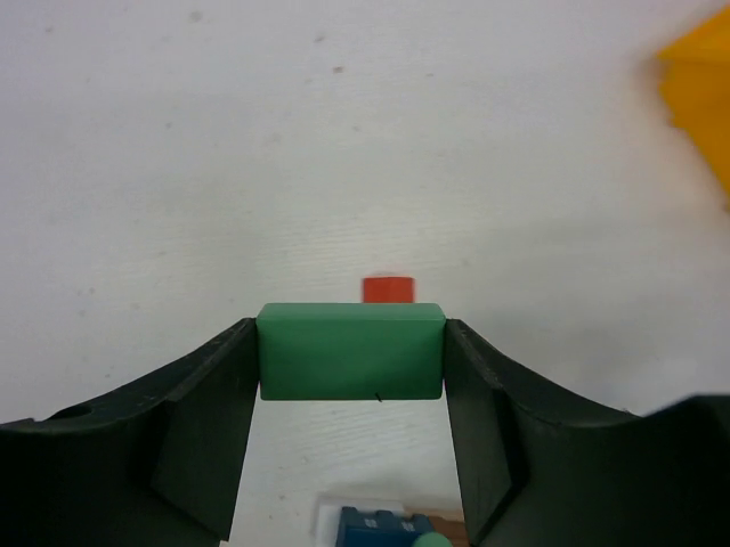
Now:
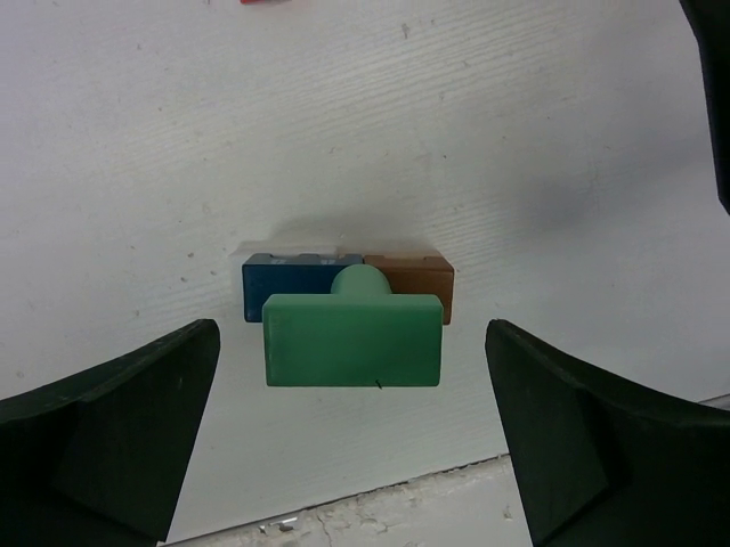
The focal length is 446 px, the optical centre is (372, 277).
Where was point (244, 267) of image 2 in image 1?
[349, 529]
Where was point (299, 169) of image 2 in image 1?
[382, 434]
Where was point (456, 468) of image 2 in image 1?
out of view
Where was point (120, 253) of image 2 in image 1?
hidden
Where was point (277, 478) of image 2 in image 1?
out of view
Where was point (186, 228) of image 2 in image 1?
[288, 475]
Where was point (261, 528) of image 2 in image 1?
out of view
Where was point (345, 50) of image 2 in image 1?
hidden
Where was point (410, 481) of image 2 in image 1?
out of view
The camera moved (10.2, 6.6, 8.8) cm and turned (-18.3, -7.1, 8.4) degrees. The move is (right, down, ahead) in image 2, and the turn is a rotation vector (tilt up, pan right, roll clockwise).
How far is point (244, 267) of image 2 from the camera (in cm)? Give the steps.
In image 1: (349, 529)
Lens distortion: small
Without the rotation = (349, 529) rotated by (18.3, 7.1, -8.4) degrees = (427, 363)
Shift in x = 427 - 244 = 183 px
Pixels from centre = 427 - 372 = 55 px
Depth = (focal length * move right - pixels from centre * move ahead) / shift = (446 * 10.2 - 55 * 8.8) / 183 = (4549.2 - 484) / 183 = 4065.2 / 183 = 22.2 cm
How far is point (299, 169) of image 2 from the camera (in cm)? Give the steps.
In image 1: (382, 434)
Lens distortion: small
Without the rotation = (382, 434) rotated by (18.3, 7.1, -8.4) degrees = (448, 280)
Shift in x = 448 - 299 = 149 px
Pixels from centre = 448 - 372 = 76 px
Depth = (focal length * move right - pixels from centre * move ahead) / shift = (446 * 10.2 - 76 * 8.8) / 149 = (4549.2 - 668.8) / 149 = 3880.4 / 149 = 26.0 cm
